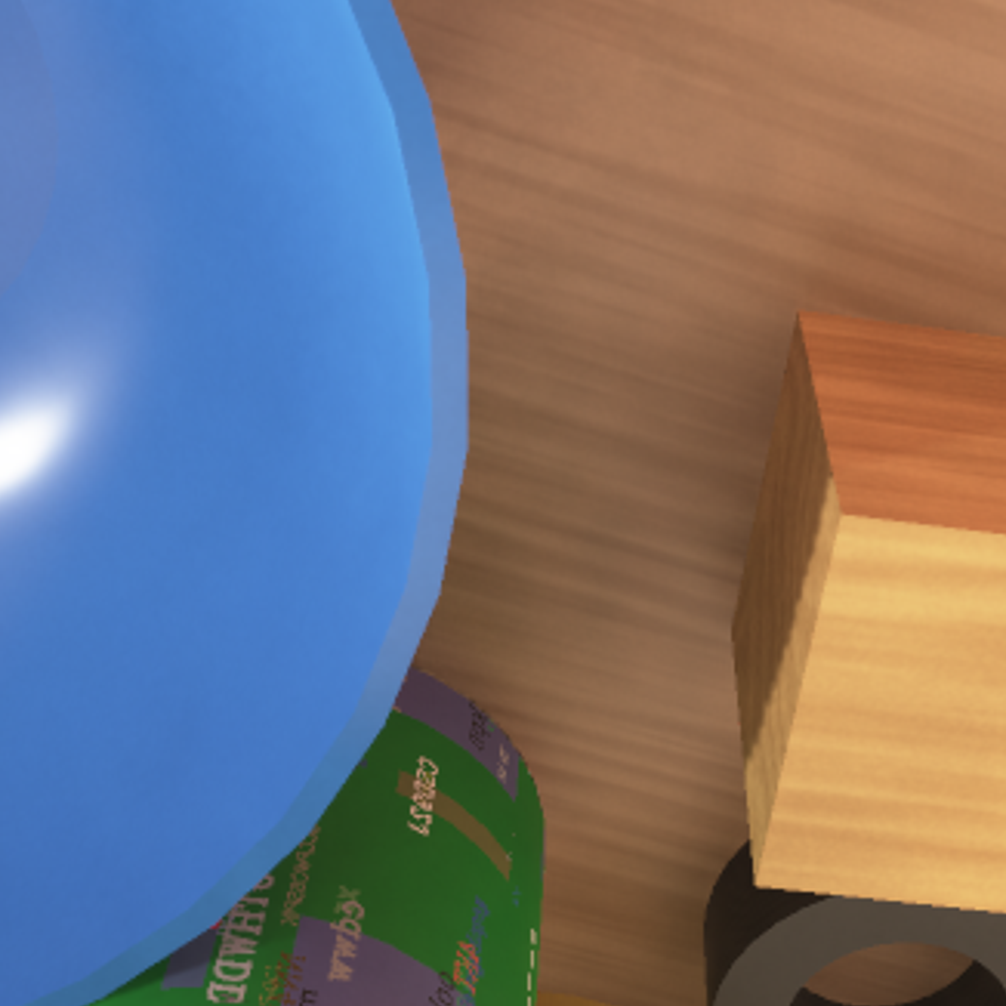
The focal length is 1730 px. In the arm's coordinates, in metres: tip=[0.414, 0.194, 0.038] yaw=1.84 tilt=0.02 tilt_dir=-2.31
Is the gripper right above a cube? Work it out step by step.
Cube: at (998, 624)
Spot straight below the gripper: (567, 127)
Error right in the picture ~ 0.045 m
Error up in the picture ~ -0.035 m
Picture right, in the arm's axes = (cos(yaw), sin(yaw)) = (cos(1.84), sin(1.84)) = (-0.266, 0.964)
Picture up, in the arm's axes = (-sin(yaw), cos(yaw)) = (-0.964, -0.266)
Move = error right * picture right + error up * picture up = 0.045 * (-0.266, 0.964) + (-0.035) * (-0.964, -0.266) = (0.022, 0.053) m
New position = tip + move = (0.414, 0.194) + (0.022, 0.053) = (0.436, 0.247) m
Length of the move = sqrt(0.022**2 + 0.053**2) = 0.057 m
Lined up (within 0.02 m)? 0.057 >= 0.02, so no
